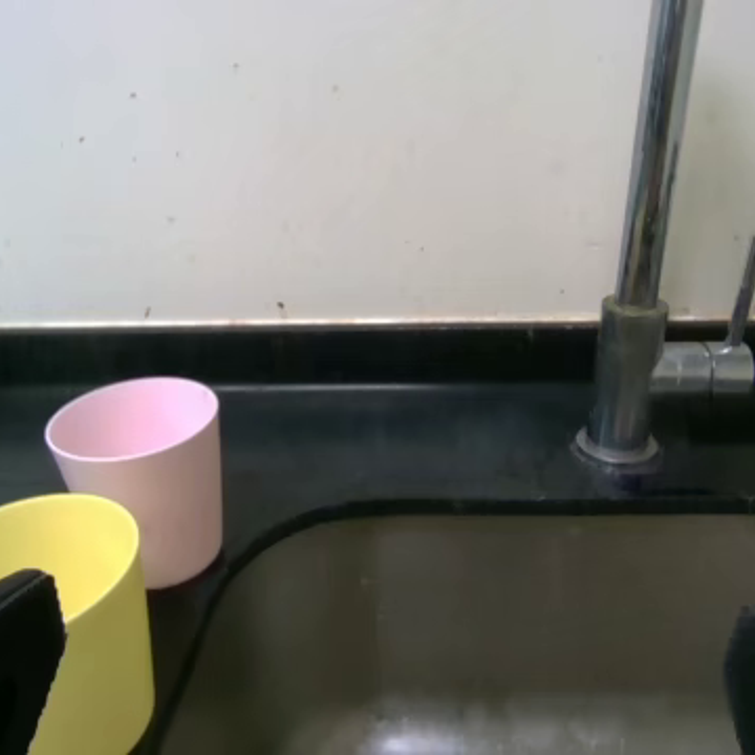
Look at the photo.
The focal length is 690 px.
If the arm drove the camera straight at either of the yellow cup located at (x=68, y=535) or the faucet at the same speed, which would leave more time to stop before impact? The faucet.
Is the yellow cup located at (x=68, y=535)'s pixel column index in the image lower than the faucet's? Yes.
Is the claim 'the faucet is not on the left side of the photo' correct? Yes.
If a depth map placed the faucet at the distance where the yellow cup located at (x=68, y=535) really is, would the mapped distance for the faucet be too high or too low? Too low.
